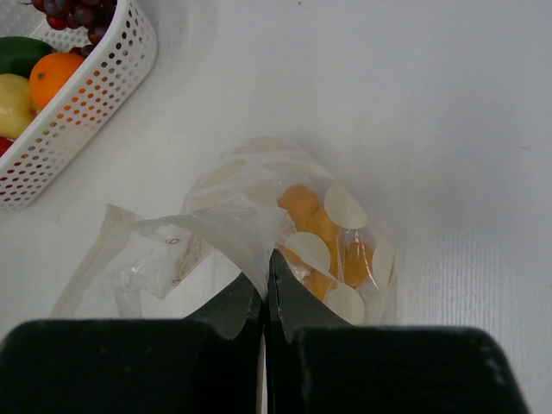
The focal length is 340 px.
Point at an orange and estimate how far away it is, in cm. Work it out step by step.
Position in the image: (53, 71)
Endpoints: (32, 95), (67, 53)
Size in pixels = √((67 − 32)² + (95 − 53)²) = 55 px
Actual size ≈ 5.8 cm
Distance = focal length × actual size / size in pixels = 340 × 5.8 / 55 = 35.9 cm
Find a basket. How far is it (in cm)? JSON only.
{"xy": [119, 62], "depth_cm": 34.4}
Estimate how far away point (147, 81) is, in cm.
39.6
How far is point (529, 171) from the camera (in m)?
0.274
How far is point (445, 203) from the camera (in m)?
0.288
